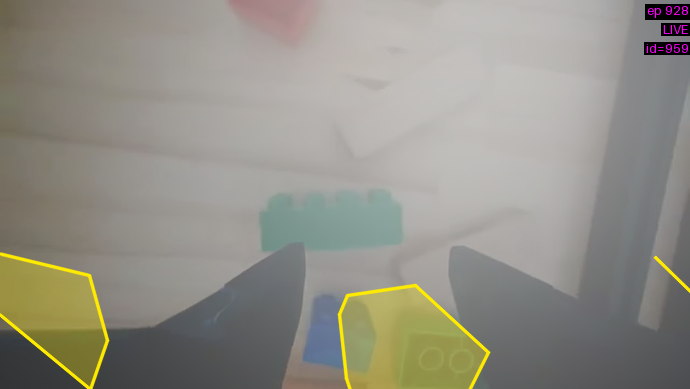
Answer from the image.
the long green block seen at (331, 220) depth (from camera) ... 158 mm
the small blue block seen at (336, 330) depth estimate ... 164 mm
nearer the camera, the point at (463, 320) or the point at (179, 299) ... The point at (463, 320)
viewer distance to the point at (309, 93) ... 181 mm
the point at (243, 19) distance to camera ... 175 mm
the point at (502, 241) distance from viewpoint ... 185 mm
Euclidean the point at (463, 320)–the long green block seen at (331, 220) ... 76 mm
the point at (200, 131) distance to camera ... 180 mm
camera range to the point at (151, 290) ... 187 mm
